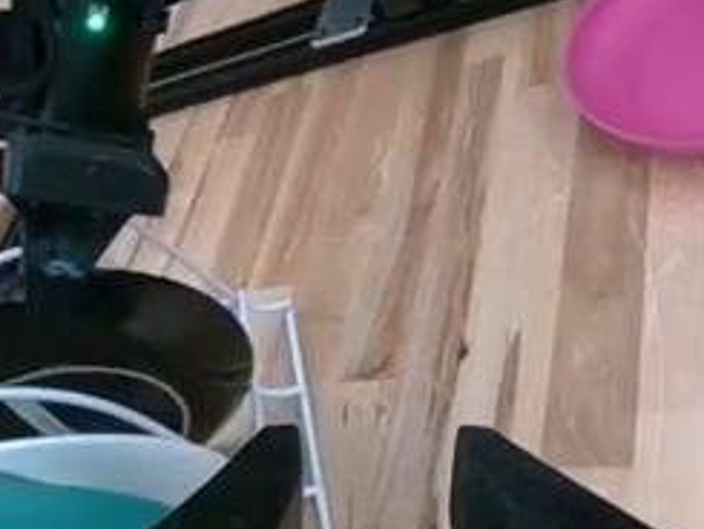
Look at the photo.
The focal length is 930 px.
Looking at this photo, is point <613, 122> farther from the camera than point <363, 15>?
no
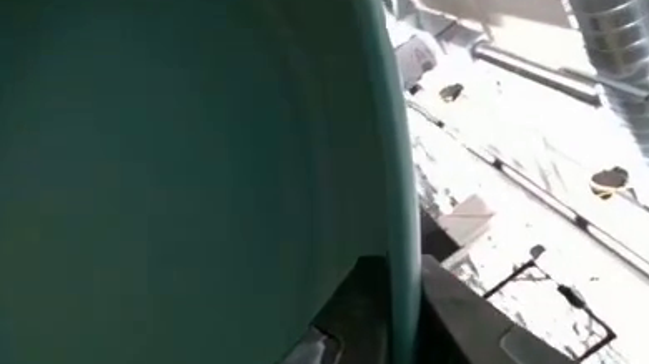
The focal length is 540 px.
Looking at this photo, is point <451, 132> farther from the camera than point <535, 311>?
yes
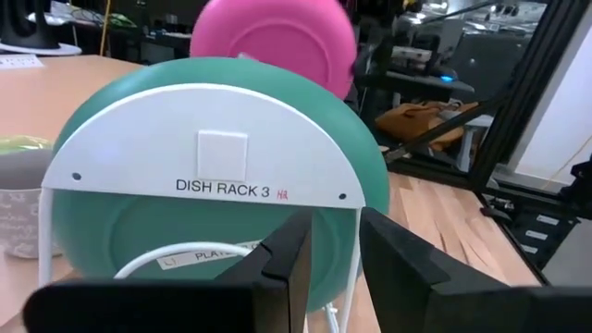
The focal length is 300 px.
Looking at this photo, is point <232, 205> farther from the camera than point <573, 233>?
no
